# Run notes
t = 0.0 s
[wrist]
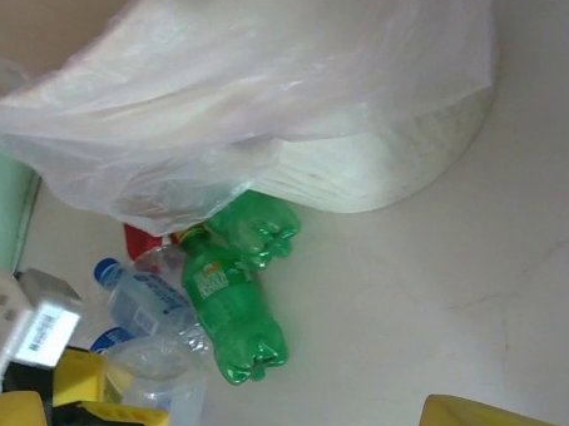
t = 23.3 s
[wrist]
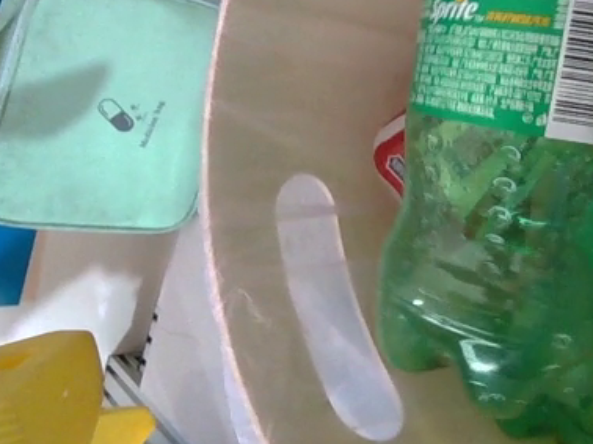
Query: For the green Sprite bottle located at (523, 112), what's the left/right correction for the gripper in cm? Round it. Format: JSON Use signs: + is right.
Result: {"right_cm": 4}
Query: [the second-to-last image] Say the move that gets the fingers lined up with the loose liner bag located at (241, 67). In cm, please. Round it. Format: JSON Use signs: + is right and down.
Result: {"right_cm": 0, "down_cm": -5}
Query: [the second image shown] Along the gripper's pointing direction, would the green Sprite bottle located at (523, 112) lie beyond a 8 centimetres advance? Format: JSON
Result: {"result": false}
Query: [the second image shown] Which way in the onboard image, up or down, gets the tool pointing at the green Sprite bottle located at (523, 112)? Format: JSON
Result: {"result": "up"}
